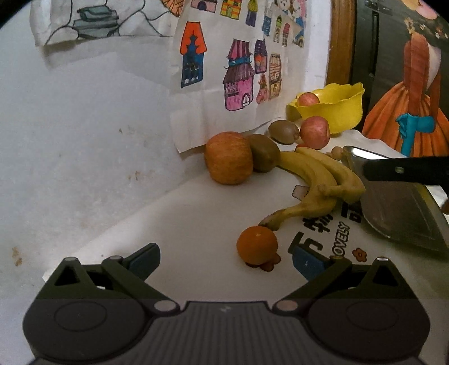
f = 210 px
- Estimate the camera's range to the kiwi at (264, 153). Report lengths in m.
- approximately 0.273 metres
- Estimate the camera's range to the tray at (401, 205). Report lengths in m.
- approximately 0.255 metres
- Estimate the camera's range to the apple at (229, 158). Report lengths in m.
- approximately 0.236 metres
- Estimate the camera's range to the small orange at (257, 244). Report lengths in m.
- approximately 0.159 metres
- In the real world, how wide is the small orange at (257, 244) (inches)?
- approximately 1.3 inches
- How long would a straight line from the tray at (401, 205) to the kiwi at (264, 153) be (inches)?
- approximately 10.0 inches
